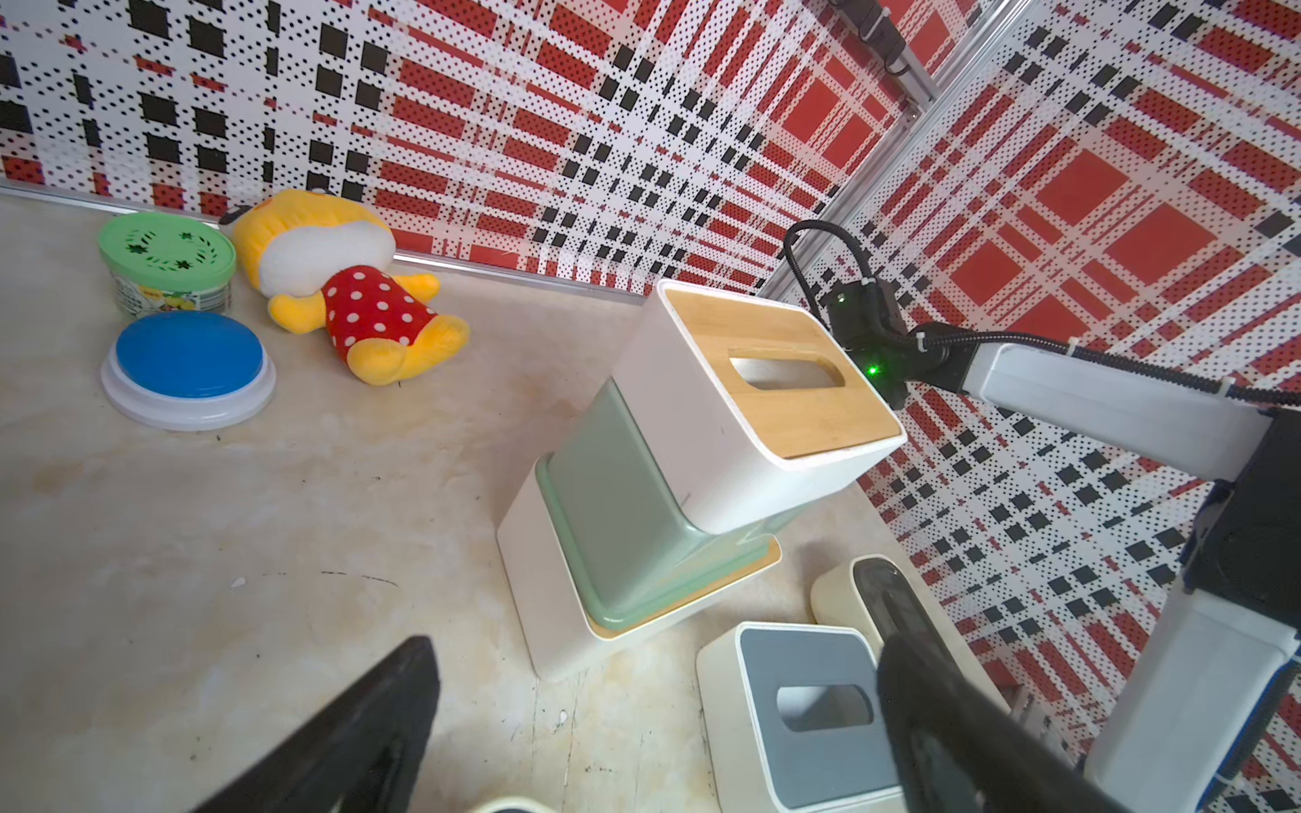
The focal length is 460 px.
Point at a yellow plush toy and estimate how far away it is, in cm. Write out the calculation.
Position in the image: (314, 244)
Edges: (291, 331), (392, 237)
Size in the image = √((392 − 291)² + (331 − 237)²) = 138 px
Actual size ≈ 11.6 cm
Depth = focal length × actual size ÷ size in the image = 460 × 11.6 ÷ 138 = 38.7 cm
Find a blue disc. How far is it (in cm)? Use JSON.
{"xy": [187, 353], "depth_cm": 31.4}
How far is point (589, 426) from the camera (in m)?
0.293
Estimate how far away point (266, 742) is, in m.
0.246
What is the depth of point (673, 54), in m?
0.533
